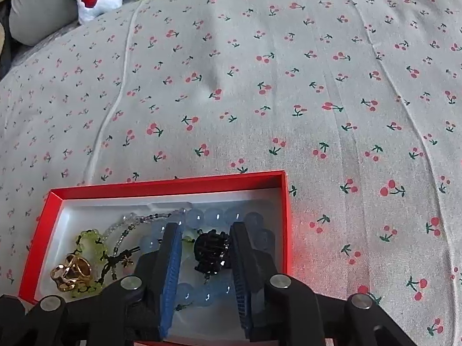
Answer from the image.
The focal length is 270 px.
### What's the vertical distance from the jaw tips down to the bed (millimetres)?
50

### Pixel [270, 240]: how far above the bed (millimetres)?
39

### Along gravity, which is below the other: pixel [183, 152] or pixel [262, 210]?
pixel [183, 152]

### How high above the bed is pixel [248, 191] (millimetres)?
37

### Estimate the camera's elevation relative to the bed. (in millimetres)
173

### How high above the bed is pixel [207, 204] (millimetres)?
35

